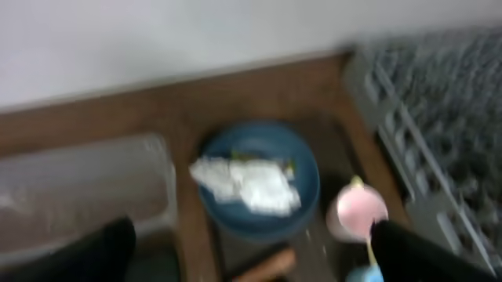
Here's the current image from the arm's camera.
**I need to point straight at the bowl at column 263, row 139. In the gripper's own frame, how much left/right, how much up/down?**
2.0 centimetres to the right, 13.7 centimetres down

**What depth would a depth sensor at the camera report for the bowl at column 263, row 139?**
48.0 centimetres

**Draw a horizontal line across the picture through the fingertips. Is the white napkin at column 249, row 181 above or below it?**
above

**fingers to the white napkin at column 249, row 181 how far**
31.2 centimetres

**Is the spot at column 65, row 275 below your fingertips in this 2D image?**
yes

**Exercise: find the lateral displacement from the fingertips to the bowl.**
2.0 centimetres to the right

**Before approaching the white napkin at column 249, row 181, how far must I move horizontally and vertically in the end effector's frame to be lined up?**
0.5 centimetres to the left, 16.4 centimetres down

